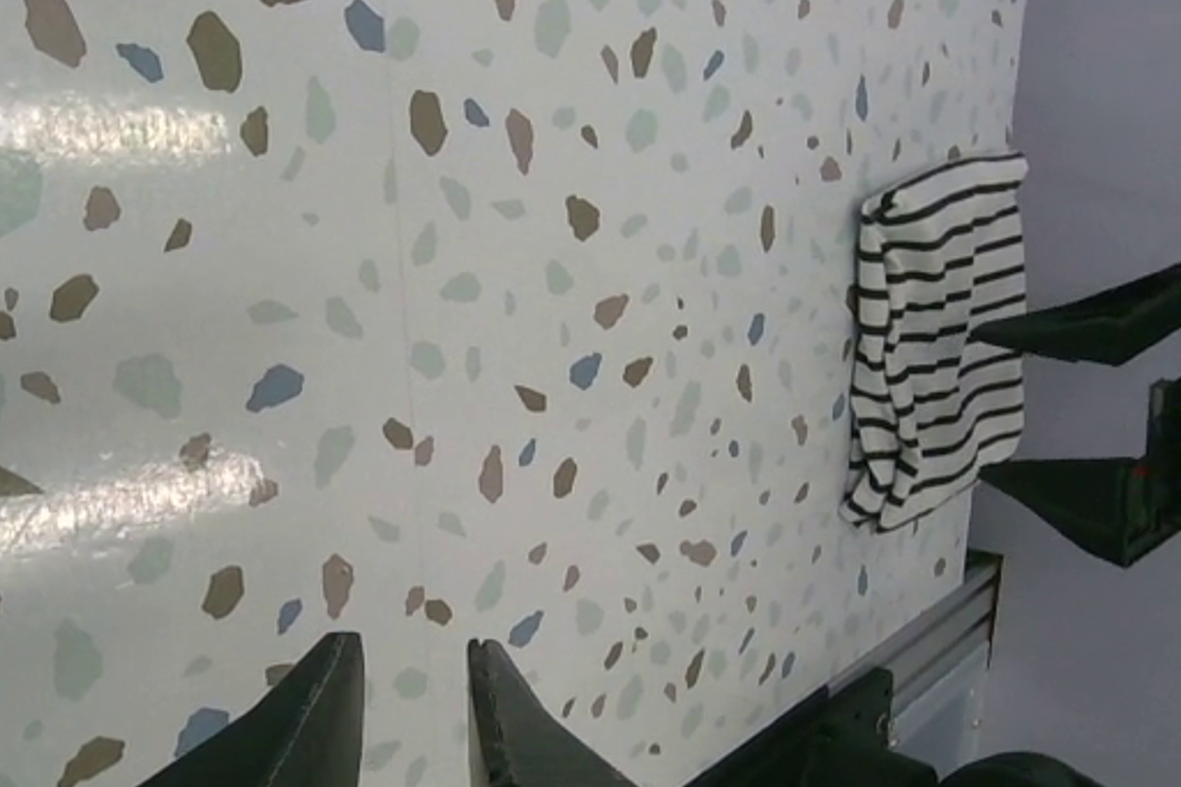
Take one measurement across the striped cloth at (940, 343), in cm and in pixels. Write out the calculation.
Real span ~ 20.1 cm
Endpoints: (930, 511), (951, 161)
Span in the image = sqrt((951 - 930)**2 + (511 - 161)**2) = 351 px
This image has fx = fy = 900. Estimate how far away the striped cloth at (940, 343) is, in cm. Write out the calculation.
Distance from the camera = focal length * real span / span in the image = 900 * 20.1 / 351 = 51.5 cm
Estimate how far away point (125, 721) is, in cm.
24.8
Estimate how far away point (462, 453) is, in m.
0.313
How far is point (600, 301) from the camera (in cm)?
34.5
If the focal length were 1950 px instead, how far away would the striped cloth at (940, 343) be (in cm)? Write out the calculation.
Distance from the camera = focal length * real span / span in the image = 1950 * 20.1 / 351 = 111.7 cm
